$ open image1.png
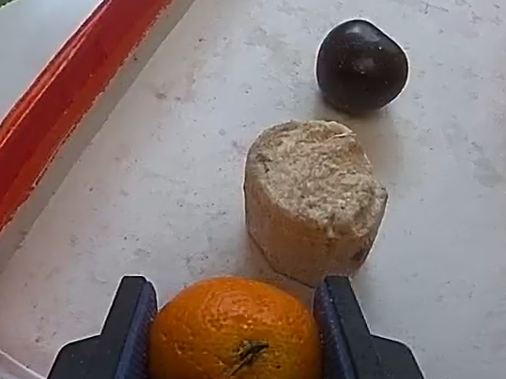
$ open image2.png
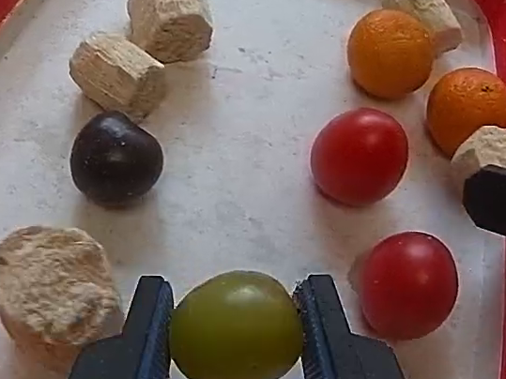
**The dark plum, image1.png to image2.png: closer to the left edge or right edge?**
Left edge.

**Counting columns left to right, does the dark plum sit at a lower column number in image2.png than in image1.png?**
Yes.

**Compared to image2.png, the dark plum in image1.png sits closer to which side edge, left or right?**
Right.

